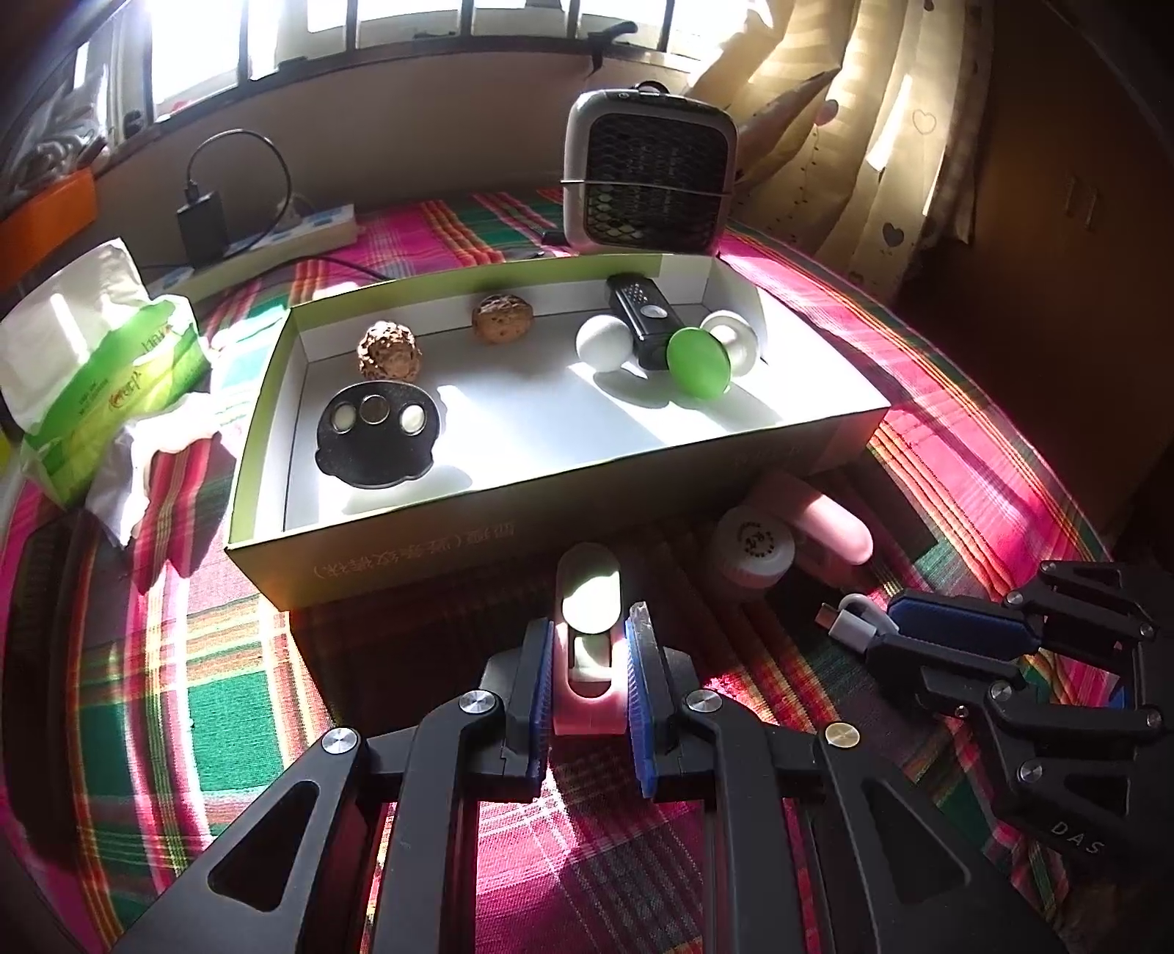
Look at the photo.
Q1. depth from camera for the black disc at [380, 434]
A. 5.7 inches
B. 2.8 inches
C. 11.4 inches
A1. A. 5.7 inches

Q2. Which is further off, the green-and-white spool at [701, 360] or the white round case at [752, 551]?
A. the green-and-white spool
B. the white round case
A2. A. the green-and-white spool

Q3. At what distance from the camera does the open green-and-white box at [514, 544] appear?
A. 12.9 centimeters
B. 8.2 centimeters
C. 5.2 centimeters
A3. A. 12.9 centimeters

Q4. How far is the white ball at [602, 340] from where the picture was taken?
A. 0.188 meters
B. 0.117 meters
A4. A. 0.188 meters

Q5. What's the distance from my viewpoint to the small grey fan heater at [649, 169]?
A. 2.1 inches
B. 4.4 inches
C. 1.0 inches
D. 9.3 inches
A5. D. 9.3 inches

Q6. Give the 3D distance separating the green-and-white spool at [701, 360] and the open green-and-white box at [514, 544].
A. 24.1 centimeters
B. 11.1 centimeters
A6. B. 11.1 centimeters

